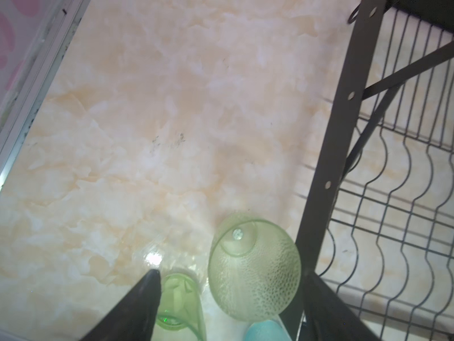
**Current distance from fingertips to the dish rack near (405, 227)?**
Approximately 301 mm.

